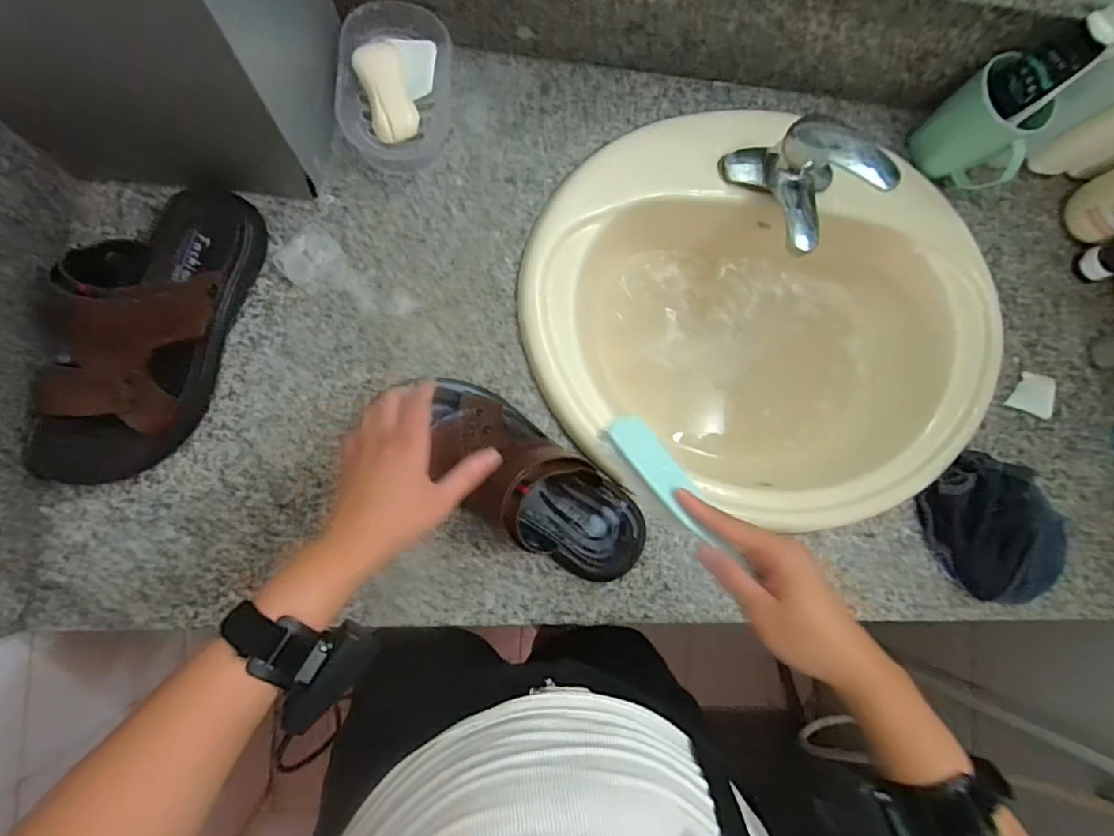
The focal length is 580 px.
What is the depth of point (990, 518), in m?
0.575
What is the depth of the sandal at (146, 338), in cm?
49.4
